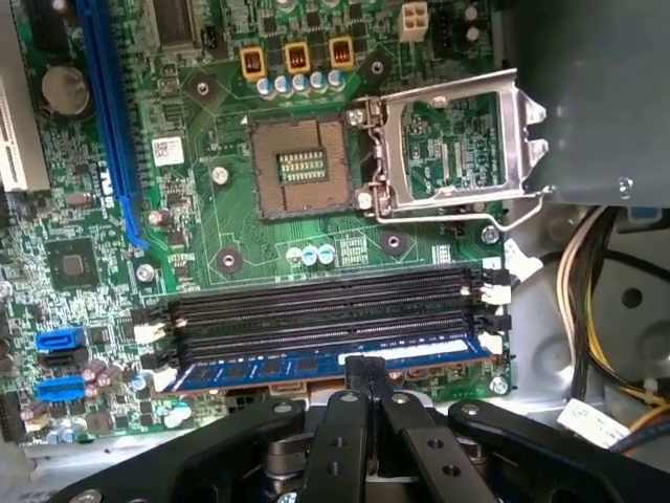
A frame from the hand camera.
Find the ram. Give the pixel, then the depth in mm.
330,367, 175 mm

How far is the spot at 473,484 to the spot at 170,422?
167 mm.

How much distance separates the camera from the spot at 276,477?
106 mm.

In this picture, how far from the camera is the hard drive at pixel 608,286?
I can't find the hard drive in this picture.

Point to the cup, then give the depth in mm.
I can't spot any cup.

